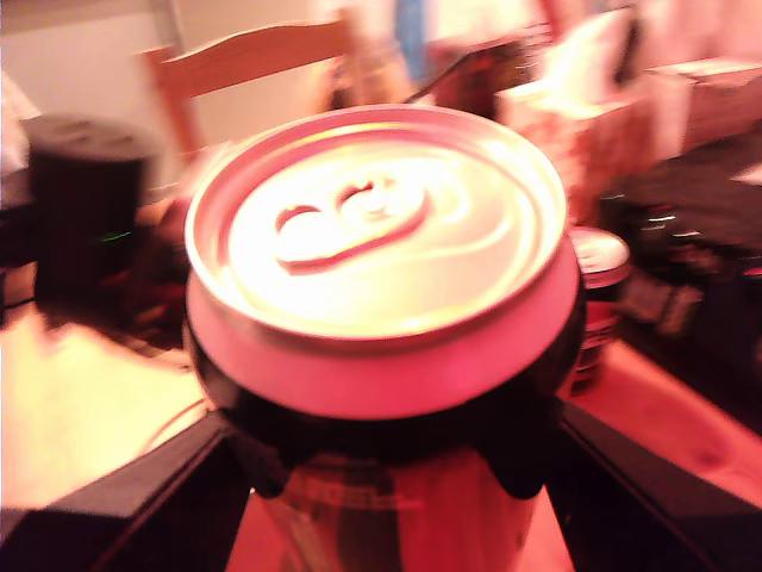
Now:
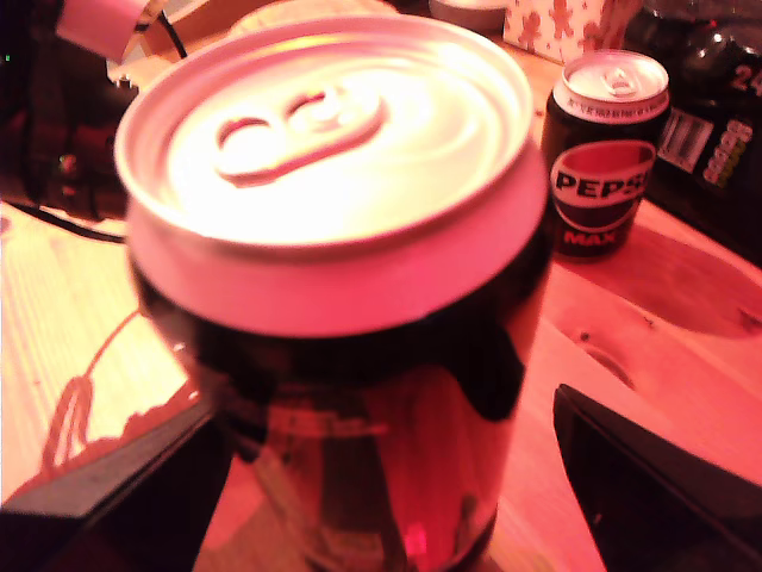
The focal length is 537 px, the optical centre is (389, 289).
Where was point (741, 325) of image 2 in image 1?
[702, 459]
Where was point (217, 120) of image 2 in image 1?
moved
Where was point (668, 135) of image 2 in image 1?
[635, 291]
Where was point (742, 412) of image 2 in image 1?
hidden
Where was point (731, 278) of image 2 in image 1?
[694, 417]
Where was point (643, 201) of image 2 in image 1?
[616, 346]
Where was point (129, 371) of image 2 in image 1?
hidden
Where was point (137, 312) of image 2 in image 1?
[176, 419]
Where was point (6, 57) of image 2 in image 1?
moved
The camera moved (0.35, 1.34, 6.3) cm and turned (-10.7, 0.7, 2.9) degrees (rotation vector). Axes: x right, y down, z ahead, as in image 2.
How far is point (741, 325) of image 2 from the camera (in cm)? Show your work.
Match in image 1: (702, 459)
Lens distortion: small
With the camera's turn undone = (702, 459) rotated by (10.7, -0.7, -2.9) degrees = (687, 338)
Parallax in x = 687 - 741 = -54 px
Pixels from centre = 687 - 389 = 298 px
Depth = (focal length * move right - pixels from centre * move ahead) / parallax = (537 * 0.35 - 298 * 6.3) / (-54) = (187.95 - 1877.4) / (-54) = -1689.45 / (-54) = 31.3 cm
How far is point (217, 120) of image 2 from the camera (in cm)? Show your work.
Match in image 1: it moved, so can't triangulate
Estimated depth ≈ 7.4 cm
